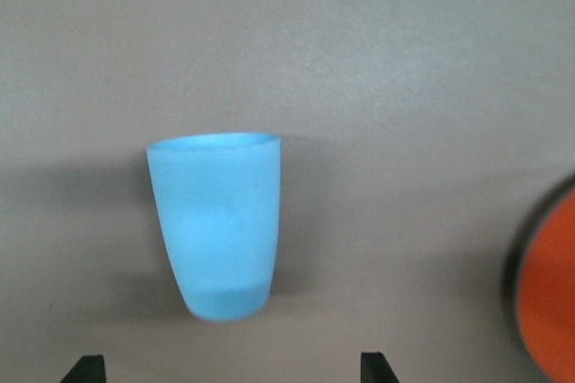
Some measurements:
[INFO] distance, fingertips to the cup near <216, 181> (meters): 0.11
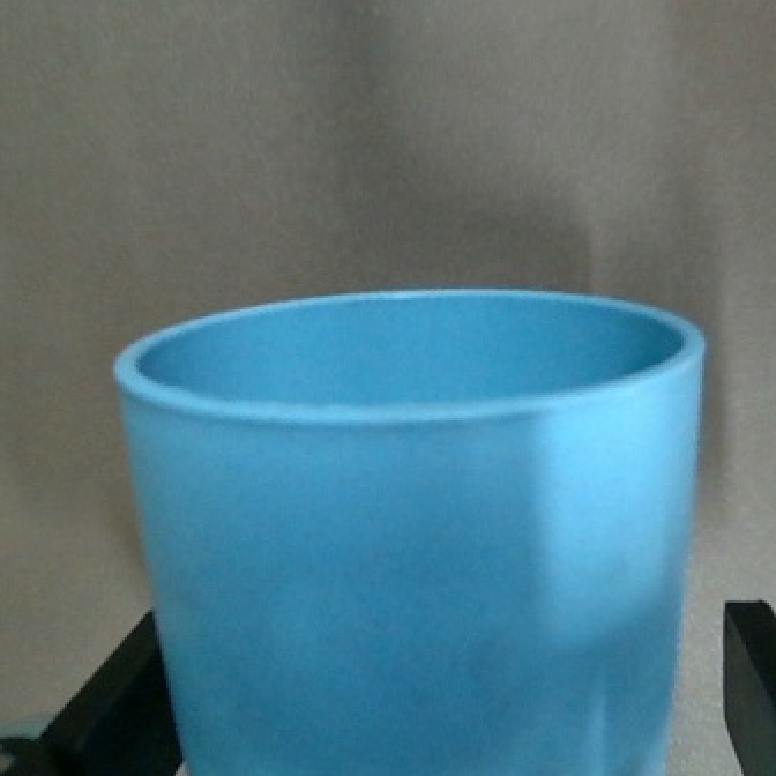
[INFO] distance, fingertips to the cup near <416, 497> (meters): 0.07
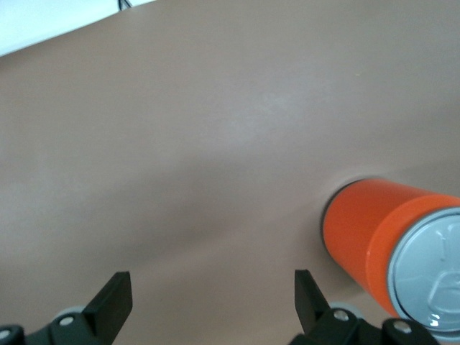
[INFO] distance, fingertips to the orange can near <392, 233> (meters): 0.27
